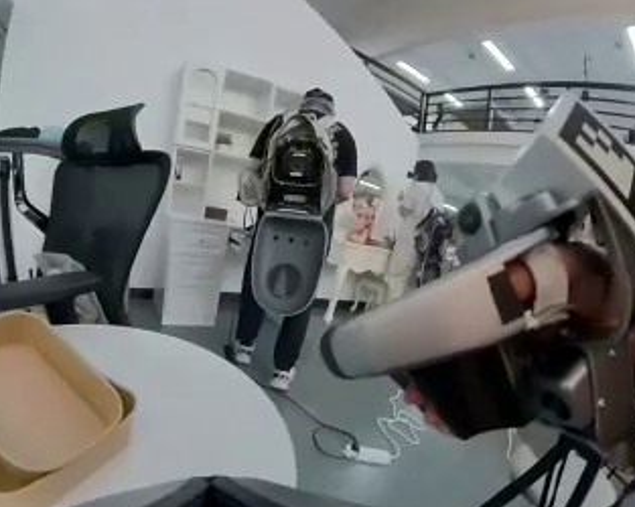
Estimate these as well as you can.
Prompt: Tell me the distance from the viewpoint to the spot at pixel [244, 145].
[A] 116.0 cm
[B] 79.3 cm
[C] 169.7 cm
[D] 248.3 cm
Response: D

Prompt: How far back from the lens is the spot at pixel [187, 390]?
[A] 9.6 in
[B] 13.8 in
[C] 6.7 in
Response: B

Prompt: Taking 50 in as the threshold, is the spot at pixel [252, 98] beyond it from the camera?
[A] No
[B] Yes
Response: B

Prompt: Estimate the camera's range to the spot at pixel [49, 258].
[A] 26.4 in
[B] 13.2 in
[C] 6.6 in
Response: A

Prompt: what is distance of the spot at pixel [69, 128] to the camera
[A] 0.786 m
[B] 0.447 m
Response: A

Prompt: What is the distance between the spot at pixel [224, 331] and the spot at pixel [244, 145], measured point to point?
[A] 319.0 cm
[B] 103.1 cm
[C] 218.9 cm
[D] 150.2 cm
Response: D

